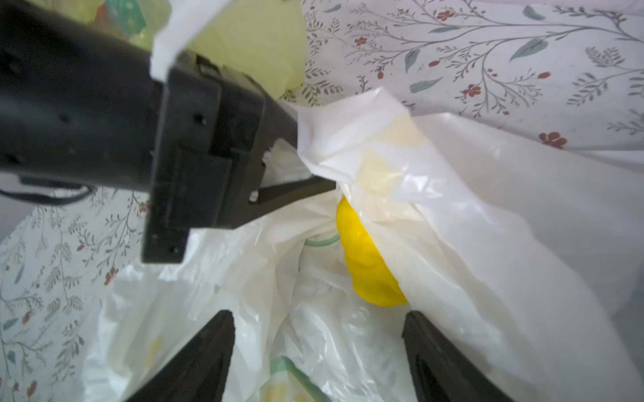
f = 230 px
### Farther one, pixel (248,116) or pixel (319,360)?
pixel (319,360)

### Farther one, pixel (140,176) or pixel (345,63)?
pixel (345,63)

### Farther one, pixel (369,80) or pixel (161,47)?
pixel (369,80)

### What's the z-distance of pixel (577,92) from the camera, in m? Round it.
0.17

### Measure how far pixel (248,116) and pixel (345,63) are from each other. In m, please. Round it.
0.22

